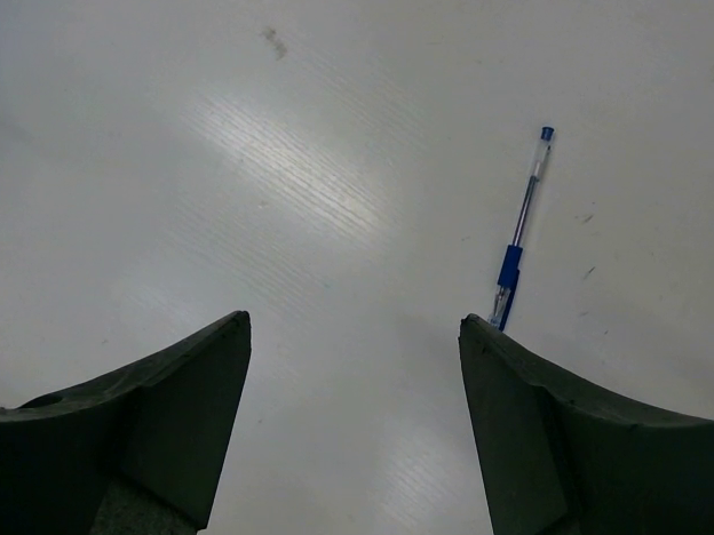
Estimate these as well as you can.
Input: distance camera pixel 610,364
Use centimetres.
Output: It's about 30.3 cm away.
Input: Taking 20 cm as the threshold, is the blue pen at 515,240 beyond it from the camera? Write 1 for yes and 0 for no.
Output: 1
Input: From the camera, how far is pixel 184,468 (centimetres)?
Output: Roughly 10.1 cm from the viewpoint.
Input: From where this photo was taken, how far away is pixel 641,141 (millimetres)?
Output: It's roughly 294 mm from the lens.
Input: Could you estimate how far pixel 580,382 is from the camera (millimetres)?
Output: I'd estimate 89 mm.
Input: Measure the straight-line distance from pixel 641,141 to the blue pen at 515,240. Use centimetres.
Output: Estimated: 10.6 cm.
